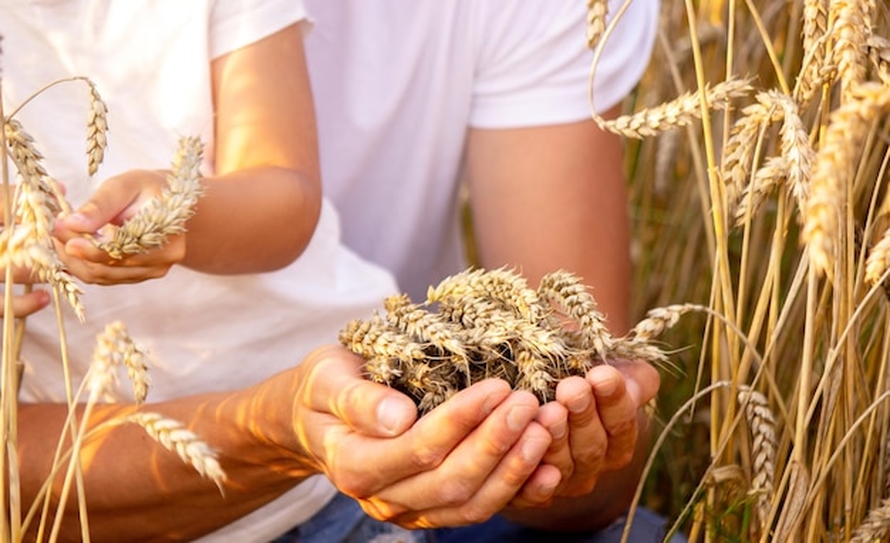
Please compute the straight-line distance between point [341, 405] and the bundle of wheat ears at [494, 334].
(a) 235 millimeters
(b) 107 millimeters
b
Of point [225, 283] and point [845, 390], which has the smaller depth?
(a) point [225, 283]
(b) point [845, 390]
b
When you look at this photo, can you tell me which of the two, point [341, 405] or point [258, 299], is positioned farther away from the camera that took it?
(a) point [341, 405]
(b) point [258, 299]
b
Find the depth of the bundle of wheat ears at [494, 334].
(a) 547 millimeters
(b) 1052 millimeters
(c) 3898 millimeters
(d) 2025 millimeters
b
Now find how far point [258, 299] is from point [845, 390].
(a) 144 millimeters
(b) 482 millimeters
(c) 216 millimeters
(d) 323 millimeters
b
